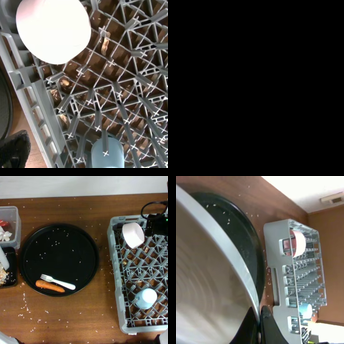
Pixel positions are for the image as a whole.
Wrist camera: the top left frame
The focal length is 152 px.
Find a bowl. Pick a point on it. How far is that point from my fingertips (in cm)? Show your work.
Where the fingertips would meet: pixel (100, 139), depth ≈ 9.5 cm
Bowl: pixel (53, 28), depth ≈ 21.3 cm
Ahead = object depth − fingertip depth = 21.3 − 9.5 = 11.8 cm
Right of the fingertips ≈ -6.6 cm
Down from the fingertips ≈ -11.3 cm
Straight-line distance = √(ahead² + right² + down²) = √(11.8² + (-6.6)² + (-11.3)²) = 17.6 cm
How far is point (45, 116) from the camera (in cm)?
30.2
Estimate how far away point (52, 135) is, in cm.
30.8
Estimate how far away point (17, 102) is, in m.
0.356
